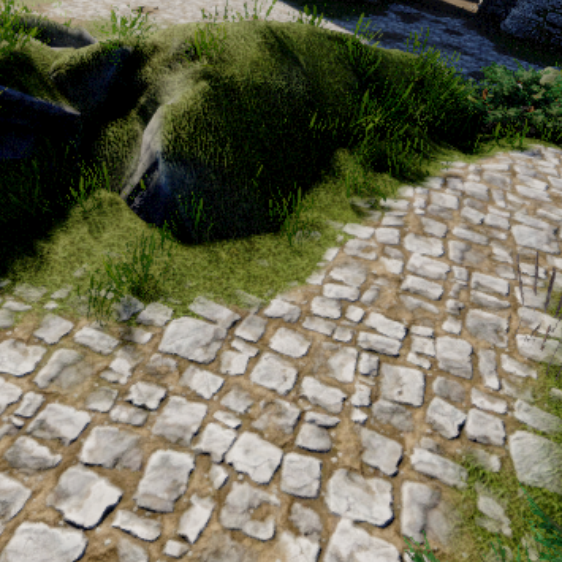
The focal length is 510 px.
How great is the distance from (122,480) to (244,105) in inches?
167

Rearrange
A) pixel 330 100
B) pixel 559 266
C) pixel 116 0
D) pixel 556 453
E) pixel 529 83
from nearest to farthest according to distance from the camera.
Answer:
pixel 556 453 → pixel 559 266 → pixel 330 100 → pixel 529 83 → pixel 116 0

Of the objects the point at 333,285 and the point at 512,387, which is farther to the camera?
the point at 333,285

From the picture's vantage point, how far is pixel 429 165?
6884 mm

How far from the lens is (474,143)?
8046 mm

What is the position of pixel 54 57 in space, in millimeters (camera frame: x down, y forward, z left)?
(-2977, 6421, 3011)

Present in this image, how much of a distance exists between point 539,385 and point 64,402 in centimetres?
364

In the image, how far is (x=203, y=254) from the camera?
519 cm

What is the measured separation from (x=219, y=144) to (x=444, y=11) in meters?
30.1

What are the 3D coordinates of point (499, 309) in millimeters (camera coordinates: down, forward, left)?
(238, 4802, -2055)

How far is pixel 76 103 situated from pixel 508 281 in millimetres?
5318

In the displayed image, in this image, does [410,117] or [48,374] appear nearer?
[48,374]

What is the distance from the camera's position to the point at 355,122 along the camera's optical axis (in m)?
7.06

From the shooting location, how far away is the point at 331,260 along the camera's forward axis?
522cm

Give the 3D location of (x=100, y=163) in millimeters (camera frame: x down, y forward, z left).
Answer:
(-1414, 5926, 2135)

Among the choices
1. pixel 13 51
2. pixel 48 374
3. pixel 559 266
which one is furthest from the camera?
pixel 13 51

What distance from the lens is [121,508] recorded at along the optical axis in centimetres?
341

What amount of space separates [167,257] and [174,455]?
2.05 metres

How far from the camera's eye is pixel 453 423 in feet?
12.9

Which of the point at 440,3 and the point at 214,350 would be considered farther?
the point at 440,3

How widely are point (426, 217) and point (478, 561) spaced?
3.44m

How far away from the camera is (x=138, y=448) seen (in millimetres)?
3693

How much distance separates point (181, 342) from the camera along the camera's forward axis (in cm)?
436
